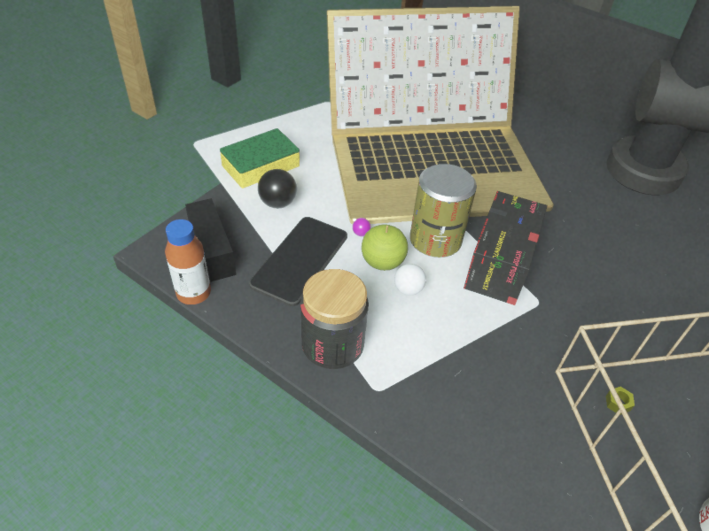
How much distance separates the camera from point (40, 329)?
1545 mm

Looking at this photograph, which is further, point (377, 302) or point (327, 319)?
point (377, 302)

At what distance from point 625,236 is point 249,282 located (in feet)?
1.779

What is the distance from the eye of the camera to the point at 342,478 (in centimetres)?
132.3

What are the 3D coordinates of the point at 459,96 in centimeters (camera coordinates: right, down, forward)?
(17.4, -27.9, 100.0)

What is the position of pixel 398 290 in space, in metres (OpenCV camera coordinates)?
(0.057, 0.033, 0.787)

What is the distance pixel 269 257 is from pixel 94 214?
1245 mm

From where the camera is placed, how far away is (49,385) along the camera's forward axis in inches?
56.67

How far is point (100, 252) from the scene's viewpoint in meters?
1.734

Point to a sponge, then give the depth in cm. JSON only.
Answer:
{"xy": [259, 157], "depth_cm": 90.5}

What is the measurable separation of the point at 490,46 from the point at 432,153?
0.199 meters

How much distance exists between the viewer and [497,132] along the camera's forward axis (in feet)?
3.335

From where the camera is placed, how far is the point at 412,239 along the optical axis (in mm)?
833

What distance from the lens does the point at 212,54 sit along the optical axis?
228.2 cm

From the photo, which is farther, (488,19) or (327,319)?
(488,19)

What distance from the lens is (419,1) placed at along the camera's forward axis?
7.830 ft

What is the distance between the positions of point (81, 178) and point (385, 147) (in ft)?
4.431

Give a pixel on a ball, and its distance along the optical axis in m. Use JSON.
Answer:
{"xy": [276, 188], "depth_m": 0.839}

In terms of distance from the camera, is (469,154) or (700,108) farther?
(469,154)
